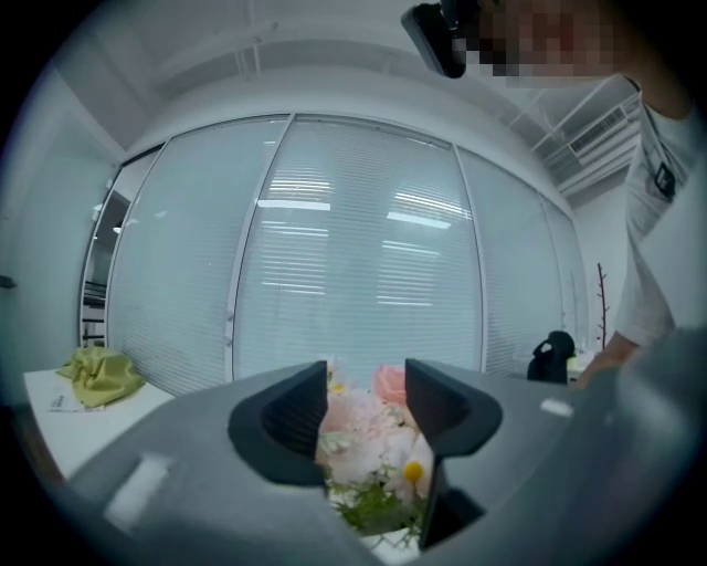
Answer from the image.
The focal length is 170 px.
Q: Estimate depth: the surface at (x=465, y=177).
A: 88.6 cm
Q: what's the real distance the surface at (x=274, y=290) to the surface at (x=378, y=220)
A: 55.1 cm
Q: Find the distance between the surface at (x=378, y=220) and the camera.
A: 74.7 cm
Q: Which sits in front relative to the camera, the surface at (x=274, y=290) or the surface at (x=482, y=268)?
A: the surface at (x=274, y=290)
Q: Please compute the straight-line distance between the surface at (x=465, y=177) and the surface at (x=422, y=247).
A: 68.1 cm
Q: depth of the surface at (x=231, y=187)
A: 66.2 cm
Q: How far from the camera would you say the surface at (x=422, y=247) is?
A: 75.8 cm
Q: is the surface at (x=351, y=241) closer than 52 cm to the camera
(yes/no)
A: no
